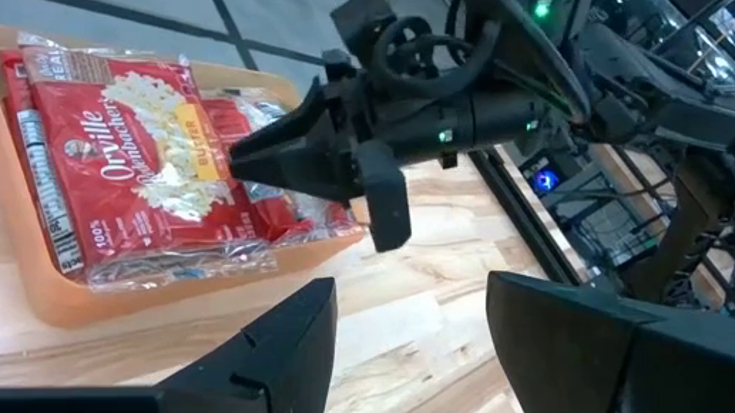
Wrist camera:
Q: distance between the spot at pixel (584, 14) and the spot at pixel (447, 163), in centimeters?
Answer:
11.3 centimeters or so.
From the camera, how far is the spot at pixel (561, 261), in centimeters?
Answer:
The spot at pixel (561, 261) sits about 84.1 centimeters away.
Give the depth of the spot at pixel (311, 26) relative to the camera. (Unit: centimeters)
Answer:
I'd say 281.2 centimeters.
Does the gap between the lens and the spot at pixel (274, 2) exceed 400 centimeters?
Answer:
no
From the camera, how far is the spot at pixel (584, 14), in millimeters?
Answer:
About 251 millimeters.
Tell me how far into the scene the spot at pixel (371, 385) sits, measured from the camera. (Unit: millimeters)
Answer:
Depth: 403 millimeters.
